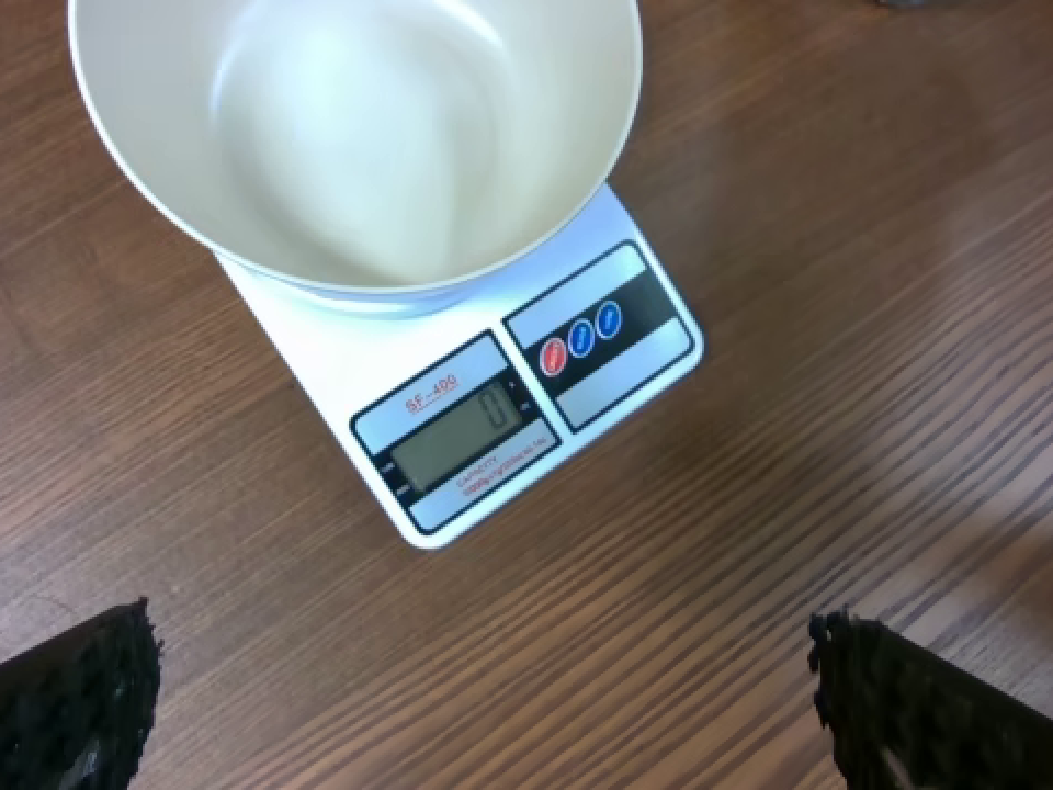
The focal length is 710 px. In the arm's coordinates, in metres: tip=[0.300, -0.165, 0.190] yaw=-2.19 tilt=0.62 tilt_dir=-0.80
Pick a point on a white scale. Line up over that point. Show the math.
White scale: at (466, 393)
Going straight down, the gripper lands at: (439, 553)
Error right in the image ≈ 0.010 m
Error up in the image ≈ 0.062 m
Image right, in the arm's axes = (cos(yaw), sin(yaw)) = (cos(-2.19), sin(-2.19)) = (-0.580, -0.814)
Image up, in the arm's axes = (-sin(yaw), cos(yaw)) = (0.814, -0.580)
Move = error right × image right + error up × image up = 0.010 × (-0.580, -0.814) + 0.062 × (0.814, -0.580) = (0.045, -0.044) m
Target = tip + move = (0.300, -0.165) + (0.045, -0.044) = (0.345, -0.209) m
Distance to move = √(0.045² + (-0.044)²) = 0.063 m
Already lined up (within 0.02 m)? 0.063 ≥ 0.02, so no
